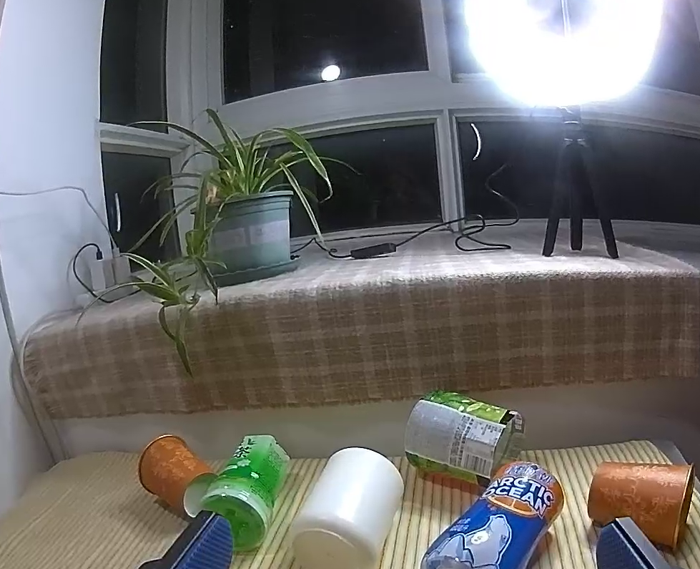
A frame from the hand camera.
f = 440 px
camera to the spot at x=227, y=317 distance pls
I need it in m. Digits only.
0.483
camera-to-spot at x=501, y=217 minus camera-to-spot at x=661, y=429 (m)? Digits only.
0.746
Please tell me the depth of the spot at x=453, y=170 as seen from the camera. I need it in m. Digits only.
1.147
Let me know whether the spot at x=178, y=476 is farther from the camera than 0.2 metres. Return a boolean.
true
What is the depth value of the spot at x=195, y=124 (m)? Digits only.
1.197
